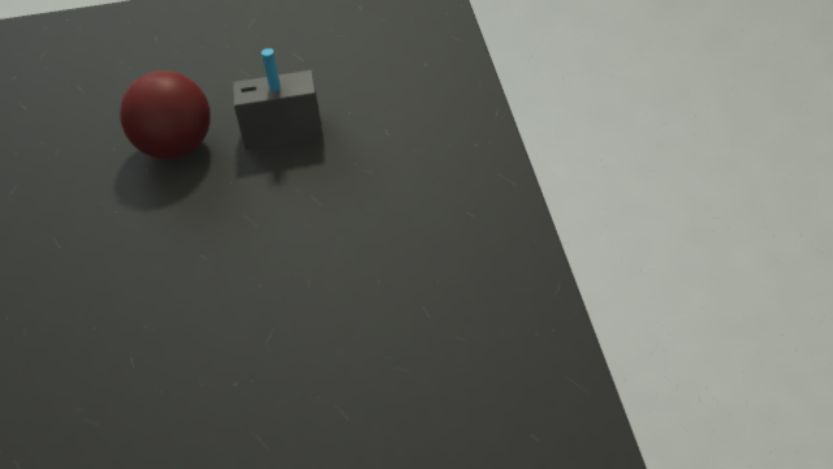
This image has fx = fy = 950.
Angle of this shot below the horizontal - 45 deg
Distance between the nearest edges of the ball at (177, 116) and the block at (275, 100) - 2.1 centimetres
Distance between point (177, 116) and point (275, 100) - 7.3 centimetres
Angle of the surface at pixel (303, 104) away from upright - 0 deg
